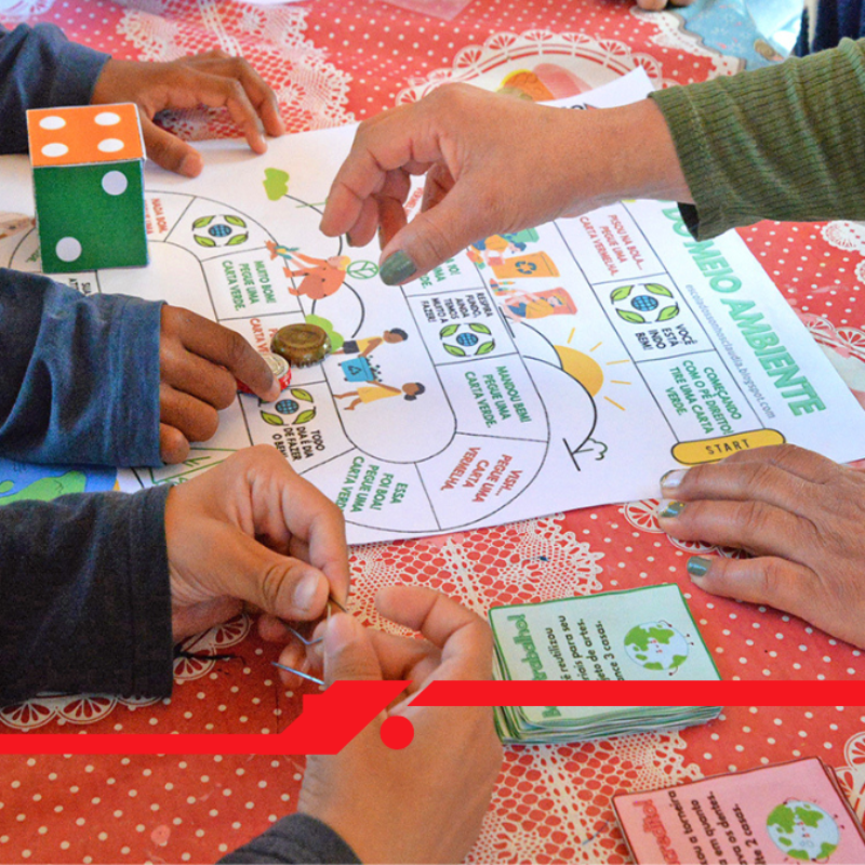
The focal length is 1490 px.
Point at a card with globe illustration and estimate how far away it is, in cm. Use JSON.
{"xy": [600, 655], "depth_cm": 56.7}
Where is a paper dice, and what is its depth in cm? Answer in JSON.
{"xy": [88, 187], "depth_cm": 71.1}
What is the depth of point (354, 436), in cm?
65.8
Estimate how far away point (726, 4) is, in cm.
93.9
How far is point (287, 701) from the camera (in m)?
0.553
